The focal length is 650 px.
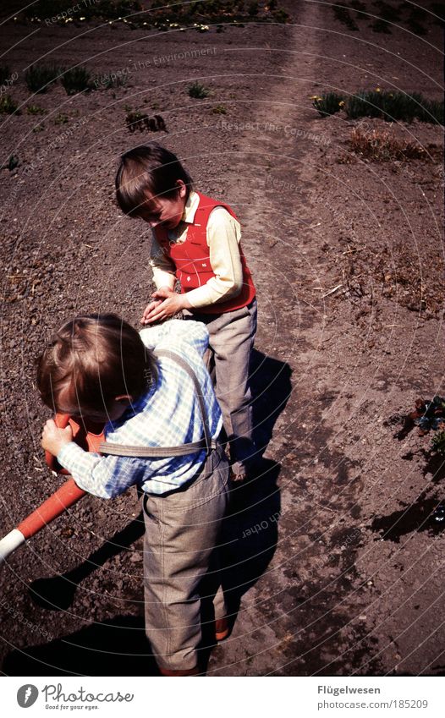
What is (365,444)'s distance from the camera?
13.3ft

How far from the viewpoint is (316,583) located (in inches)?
132

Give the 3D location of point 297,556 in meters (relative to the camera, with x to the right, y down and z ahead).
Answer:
(0.40, 1.07, 3.49)

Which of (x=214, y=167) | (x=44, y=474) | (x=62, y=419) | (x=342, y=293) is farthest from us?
(x=214, y=167)

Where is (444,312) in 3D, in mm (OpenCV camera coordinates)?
(1745, -366, 5086)

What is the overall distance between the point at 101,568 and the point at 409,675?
5.26ft

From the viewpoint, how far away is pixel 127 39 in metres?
9.77

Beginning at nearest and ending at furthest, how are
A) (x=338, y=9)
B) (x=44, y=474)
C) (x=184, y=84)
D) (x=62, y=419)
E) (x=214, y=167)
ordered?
(x=62, y=419)
(x=44, y=474)
(x=214, y=167)
(x=184, y=84)
(x=338, y=9)

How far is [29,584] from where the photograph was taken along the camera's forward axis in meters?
3.28

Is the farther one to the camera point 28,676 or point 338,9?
point 338,9

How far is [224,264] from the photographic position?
10.00ft

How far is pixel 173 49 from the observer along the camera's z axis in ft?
30.9

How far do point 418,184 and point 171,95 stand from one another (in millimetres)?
3350

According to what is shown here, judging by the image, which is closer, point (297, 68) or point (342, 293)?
point (342, 293)

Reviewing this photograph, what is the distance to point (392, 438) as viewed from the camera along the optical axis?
13.2 ft

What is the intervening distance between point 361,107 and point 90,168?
3426 mm

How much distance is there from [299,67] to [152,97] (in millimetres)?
2656

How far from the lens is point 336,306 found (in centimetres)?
519

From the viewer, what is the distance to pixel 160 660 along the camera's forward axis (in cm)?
270

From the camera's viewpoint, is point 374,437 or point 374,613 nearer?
point 374,613

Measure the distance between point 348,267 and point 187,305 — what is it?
2.76m

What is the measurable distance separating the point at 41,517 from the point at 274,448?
65.5 inches

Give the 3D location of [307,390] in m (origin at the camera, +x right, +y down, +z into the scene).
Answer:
(0.59, 0.22, 4.48)
